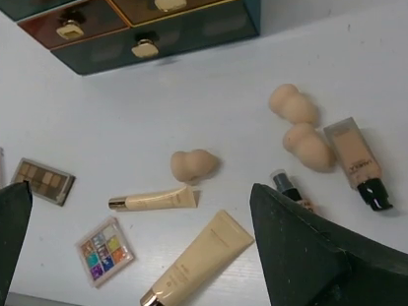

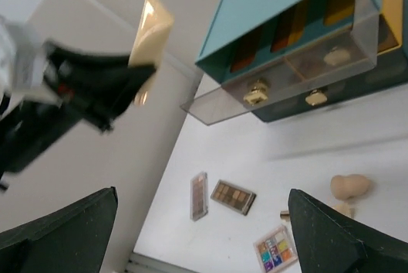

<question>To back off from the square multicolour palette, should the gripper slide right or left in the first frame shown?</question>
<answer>right</answer>
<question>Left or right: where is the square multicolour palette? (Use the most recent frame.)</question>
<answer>right</answer>
